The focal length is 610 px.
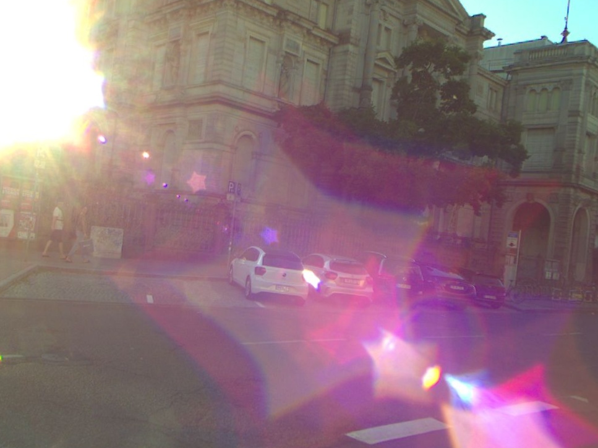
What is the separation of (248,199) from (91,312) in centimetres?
2353

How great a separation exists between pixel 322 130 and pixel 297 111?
174 cm

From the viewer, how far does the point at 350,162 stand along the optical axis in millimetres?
31409

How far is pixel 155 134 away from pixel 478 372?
92.1ft

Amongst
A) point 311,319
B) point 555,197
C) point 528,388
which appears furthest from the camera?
point 555,197

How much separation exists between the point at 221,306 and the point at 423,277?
341 inches

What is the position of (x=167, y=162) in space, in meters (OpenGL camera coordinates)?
(-7.69, 3.49, -34.82)

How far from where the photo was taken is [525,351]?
47.7ft

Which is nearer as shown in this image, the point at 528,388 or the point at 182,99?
the point at 528,388

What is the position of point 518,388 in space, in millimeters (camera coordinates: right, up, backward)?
(3109, -2292, -9421)

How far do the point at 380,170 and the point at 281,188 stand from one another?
31.1ft

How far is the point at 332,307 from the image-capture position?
18.8 m

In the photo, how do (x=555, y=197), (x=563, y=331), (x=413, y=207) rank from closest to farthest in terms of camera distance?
(x=563, y=331)
(x=413, y=207)
(x=555, y=197)

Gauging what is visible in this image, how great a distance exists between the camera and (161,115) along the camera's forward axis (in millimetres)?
34712

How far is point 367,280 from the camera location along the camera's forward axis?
1929 centimetres

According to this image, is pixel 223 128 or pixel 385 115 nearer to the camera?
pixel 223 128

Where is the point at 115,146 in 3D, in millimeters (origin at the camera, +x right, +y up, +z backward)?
(-11205, 4556, -36119)

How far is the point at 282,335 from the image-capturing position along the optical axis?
11001mm

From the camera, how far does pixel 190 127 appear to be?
33141mm

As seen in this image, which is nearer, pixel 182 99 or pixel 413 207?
pixel 413 207

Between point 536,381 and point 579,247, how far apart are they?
47.1m

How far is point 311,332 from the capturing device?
11831 mm

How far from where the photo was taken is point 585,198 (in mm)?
52333
